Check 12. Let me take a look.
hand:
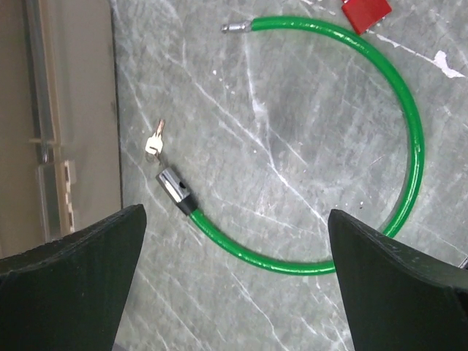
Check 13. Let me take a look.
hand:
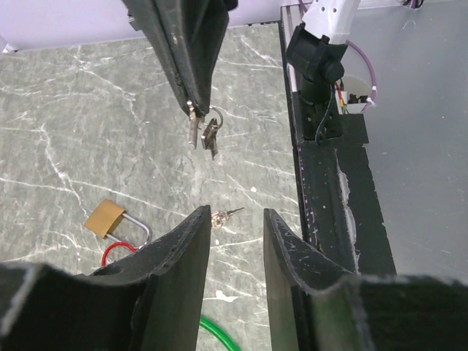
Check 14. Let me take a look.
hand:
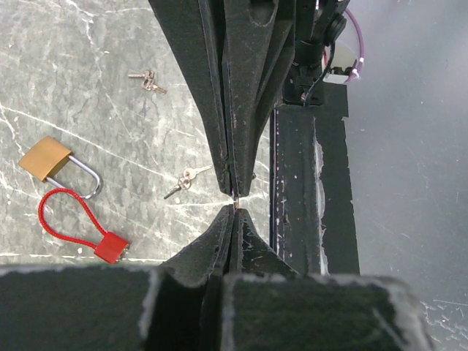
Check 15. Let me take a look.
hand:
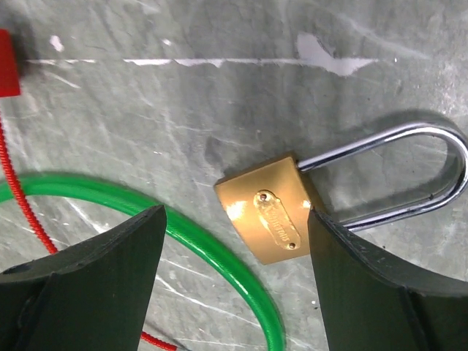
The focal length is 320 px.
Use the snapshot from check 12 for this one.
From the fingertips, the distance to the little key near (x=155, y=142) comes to twenty-five centimetres.
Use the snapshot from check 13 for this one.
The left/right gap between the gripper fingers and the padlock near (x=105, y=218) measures twenty-four centimetres to the left.
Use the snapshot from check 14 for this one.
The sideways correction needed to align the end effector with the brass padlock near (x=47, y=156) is twenty-eight centimetres to the left.
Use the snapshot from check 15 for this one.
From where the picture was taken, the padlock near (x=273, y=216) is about sixteen centimetres away.
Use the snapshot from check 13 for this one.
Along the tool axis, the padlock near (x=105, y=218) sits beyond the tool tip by nineteen centimetres.
